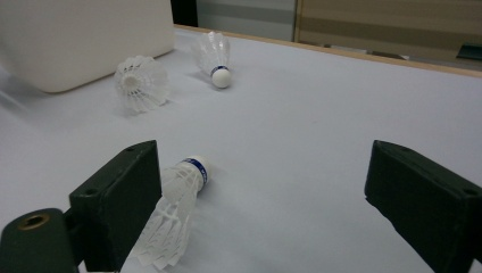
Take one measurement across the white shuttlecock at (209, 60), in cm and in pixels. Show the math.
True size ≈ 4.7 cm
Opposite edges: (196, 61), (229, 59)
Size in pixels = √((229 − 196)² + (61 − 59)²) = 33 px
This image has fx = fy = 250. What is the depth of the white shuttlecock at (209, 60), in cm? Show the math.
Distance = focal length × true size ÷ size in pixels = 250 × 4.7 ÷ 33 = 35.6 cm
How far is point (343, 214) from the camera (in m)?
0.17
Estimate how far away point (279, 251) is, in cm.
15.3
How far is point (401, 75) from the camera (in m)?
0.35
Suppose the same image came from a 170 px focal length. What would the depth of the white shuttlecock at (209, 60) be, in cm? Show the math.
Distance = focal length × true size ÷ size in pixels = 170 × 4.7 ÷ 33 = 24.2 cm
